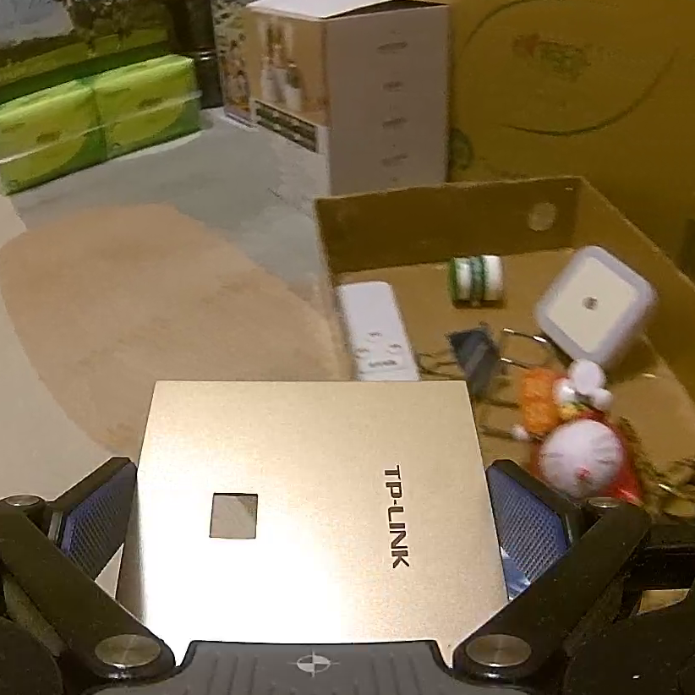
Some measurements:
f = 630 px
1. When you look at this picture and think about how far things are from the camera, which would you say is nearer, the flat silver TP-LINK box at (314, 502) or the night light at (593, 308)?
The flat silver TP-LINK box, it seems.
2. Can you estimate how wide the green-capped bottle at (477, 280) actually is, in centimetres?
I'd say 3.8 cm.
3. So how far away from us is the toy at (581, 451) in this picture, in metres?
It's roughly 0.267 m from the lens.
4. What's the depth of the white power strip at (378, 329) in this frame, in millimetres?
Its depth is about 386 mm.
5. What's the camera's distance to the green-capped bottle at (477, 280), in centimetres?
Depth: 41.6 cm.
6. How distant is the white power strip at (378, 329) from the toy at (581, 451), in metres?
My estimate is 0.155 m.
